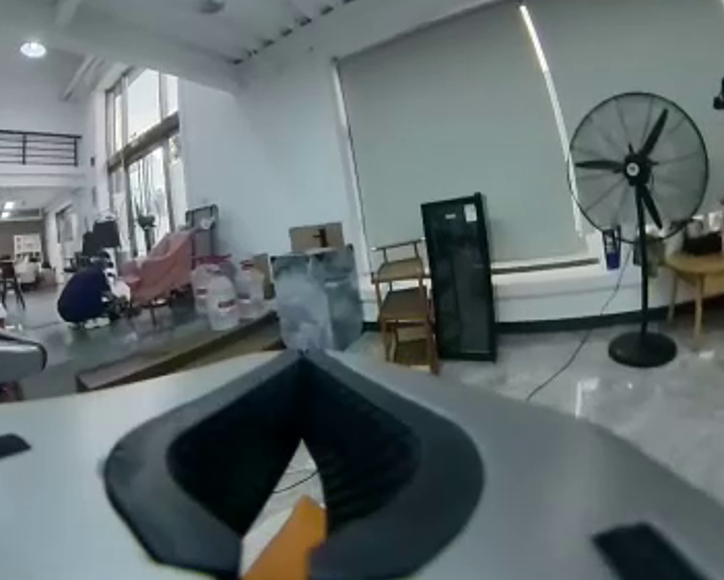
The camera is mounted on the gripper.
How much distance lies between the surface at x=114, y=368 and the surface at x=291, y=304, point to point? It's about 139 centimetres.
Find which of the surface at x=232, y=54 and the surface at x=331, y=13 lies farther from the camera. The surface at x=232, y=54 is further away.
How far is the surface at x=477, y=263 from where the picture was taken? I'd say 192 centimetres.
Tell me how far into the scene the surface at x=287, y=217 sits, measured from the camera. Around 295 centimetres.
